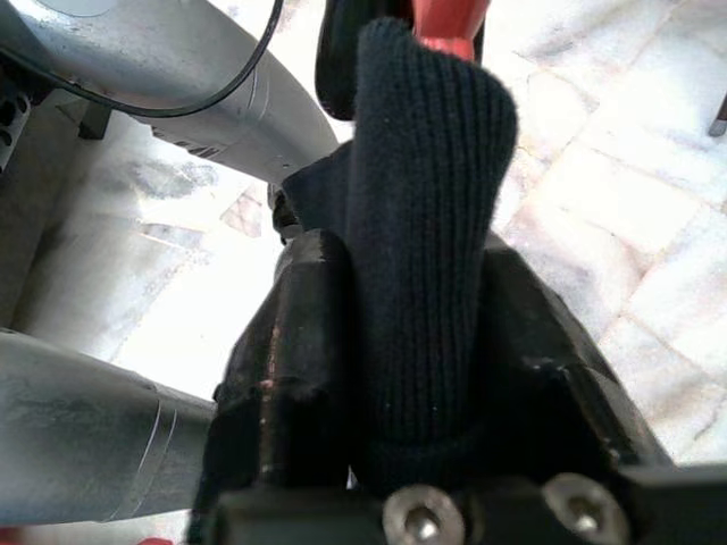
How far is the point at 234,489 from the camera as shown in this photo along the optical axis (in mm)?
66

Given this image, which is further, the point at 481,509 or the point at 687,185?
the point at 687,185

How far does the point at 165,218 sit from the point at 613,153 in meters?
0.94

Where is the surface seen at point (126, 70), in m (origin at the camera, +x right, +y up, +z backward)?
(-0.138, 0.113, -0.265)

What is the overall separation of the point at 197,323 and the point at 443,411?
3.063ft

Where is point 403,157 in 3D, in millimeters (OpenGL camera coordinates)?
(5, 14, -61)

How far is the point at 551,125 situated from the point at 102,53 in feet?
2.92

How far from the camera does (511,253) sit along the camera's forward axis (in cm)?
7.7

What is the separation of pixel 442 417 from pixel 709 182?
1.04 metres

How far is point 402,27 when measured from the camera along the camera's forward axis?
6.4cm

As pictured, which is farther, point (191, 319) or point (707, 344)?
point (191, 319)

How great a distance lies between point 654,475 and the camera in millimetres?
61

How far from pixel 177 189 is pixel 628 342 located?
955 mm

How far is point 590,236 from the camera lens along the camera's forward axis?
862mm

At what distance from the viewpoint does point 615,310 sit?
814 millimetres

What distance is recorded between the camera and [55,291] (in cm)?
97.7

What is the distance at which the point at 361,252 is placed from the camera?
68mm

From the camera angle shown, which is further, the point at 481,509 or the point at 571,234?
the point at 571,234

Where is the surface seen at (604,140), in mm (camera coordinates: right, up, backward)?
(482, 251, -918)

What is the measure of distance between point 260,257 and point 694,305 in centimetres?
81.2

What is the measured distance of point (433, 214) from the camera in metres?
0.06

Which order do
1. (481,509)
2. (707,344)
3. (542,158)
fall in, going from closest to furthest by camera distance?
(481,509), (707,344), (542,158)

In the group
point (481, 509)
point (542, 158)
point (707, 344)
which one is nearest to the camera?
point (481, 509)
